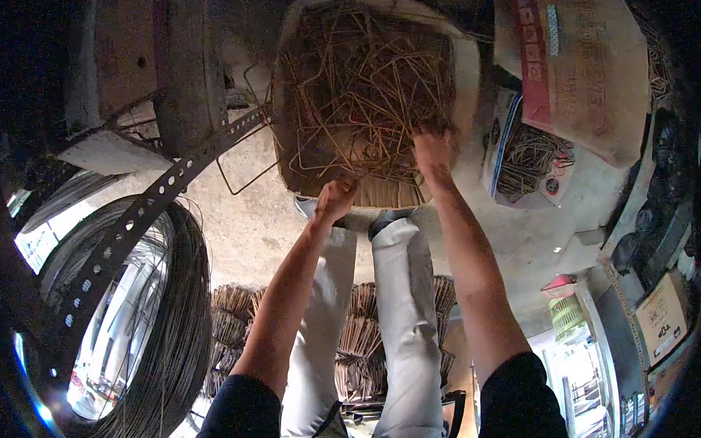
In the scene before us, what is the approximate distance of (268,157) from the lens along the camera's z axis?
26.09 inches

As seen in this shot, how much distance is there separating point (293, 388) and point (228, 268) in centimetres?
83.2

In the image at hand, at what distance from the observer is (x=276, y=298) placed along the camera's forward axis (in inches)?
11.12

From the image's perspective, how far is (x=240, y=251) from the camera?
0.94 meters

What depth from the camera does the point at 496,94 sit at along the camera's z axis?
501mm

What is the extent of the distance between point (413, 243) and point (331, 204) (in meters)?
0.26

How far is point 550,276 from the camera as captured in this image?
0.99 metres

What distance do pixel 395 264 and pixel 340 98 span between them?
1.343 ft

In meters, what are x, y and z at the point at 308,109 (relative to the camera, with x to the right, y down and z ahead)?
(-0.090, -0.234, 0.459)

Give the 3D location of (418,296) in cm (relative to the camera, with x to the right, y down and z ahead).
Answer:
(14.1, 16.1, 45.9)

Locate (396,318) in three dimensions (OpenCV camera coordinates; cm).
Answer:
(9.6, 20.9, 45.8)

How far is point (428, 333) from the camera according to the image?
1.271 ft

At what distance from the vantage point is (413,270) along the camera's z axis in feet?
1.69

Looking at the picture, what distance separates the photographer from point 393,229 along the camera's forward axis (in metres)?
0.67

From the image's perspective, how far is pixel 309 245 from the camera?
1.200 ft

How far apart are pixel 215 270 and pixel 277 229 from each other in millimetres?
527

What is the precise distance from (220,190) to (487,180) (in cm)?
86.8
